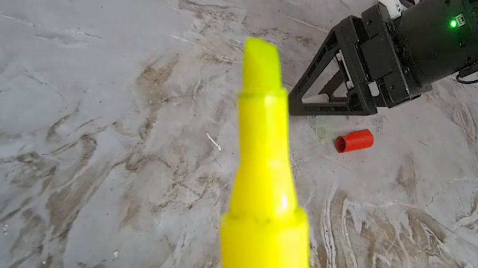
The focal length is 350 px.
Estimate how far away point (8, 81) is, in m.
0.242
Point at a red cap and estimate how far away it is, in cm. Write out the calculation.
Position in the image: (357, 139)
Edges: (335, 144), (373, 137)
Apparent size = sqrt((373 - 335)**2 + (144 - 137)**2) = 39 px
Actual size ~ 3.8 cm
Distance = focal length * actual size / apparent size = 350 * 3.8 / 39 = 34.1 cm
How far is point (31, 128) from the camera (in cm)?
23.1
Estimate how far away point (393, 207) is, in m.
0.332
